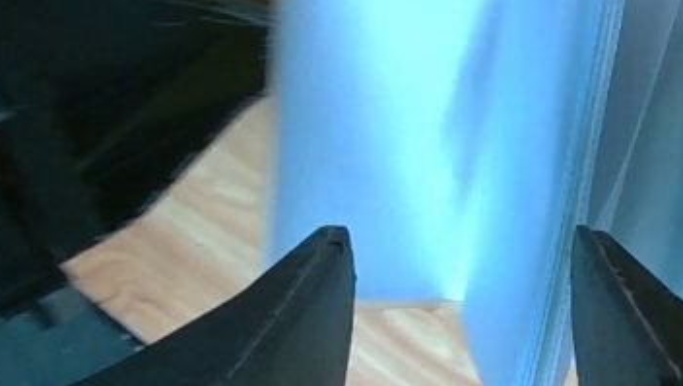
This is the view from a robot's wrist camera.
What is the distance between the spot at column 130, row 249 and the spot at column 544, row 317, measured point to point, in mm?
194 mm
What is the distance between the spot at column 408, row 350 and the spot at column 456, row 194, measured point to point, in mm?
65 mm
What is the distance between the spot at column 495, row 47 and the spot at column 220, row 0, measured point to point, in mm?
64 mm
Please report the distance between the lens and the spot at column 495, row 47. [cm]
18.7 cm
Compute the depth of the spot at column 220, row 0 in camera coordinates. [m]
0.194 m
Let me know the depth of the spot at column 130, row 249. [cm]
31.7 cm
